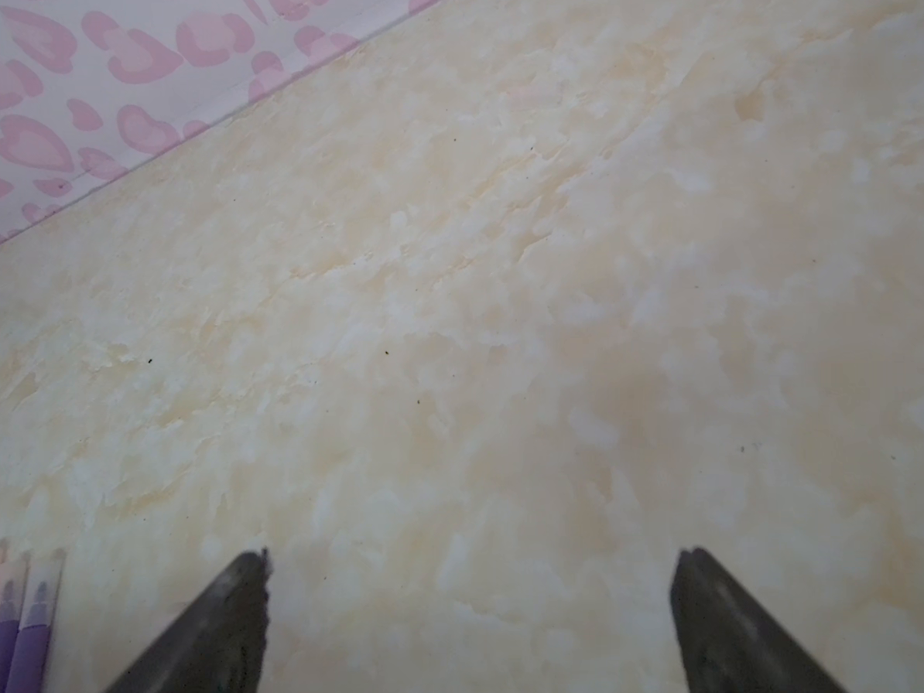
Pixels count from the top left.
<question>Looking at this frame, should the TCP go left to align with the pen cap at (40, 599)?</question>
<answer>yes</answer>
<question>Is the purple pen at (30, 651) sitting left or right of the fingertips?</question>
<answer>left</answer>
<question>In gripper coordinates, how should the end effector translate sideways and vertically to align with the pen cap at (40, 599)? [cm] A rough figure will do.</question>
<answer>left: 27 cm; down: 22 cm</answer>
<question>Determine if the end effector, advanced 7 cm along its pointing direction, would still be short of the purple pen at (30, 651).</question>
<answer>yes</answer>
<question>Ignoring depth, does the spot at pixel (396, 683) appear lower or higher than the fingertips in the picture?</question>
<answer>lower</answer>
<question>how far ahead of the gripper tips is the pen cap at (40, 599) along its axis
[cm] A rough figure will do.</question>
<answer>about 14 cm</answer>
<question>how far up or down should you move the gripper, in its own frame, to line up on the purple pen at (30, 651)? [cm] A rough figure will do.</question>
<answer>down: 23 cm</answer>
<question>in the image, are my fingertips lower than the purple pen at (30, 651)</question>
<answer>no</answer>
